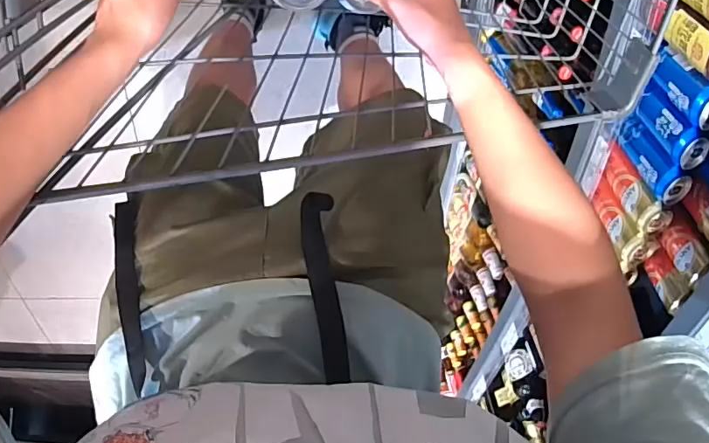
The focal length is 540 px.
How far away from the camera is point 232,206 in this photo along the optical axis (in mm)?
604

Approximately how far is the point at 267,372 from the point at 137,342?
13.3cm

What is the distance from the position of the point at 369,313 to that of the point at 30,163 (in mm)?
354

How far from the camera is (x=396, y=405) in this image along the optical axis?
0.296m

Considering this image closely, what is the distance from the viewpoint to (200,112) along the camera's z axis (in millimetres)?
710

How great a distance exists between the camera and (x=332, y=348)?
49.7cm

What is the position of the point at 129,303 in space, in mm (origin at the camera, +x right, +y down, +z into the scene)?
(-226, 88, 511)

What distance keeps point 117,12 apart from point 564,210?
1.205 feet

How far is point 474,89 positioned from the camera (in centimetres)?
41.7

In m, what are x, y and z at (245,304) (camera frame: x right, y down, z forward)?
(-0.107, 0.084, 0.527)

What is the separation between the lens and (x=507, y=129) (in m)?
0.401

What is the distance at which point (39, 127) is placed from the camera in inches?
11.70

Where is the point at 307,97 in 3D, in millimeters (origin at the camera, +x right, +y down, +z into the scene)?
(-88, -240, 1018)

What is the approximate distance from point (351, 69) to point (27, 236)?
1.323m

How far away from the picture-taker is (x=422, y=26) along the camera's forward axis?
43.8cm

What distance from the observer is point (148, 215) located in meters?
0.579
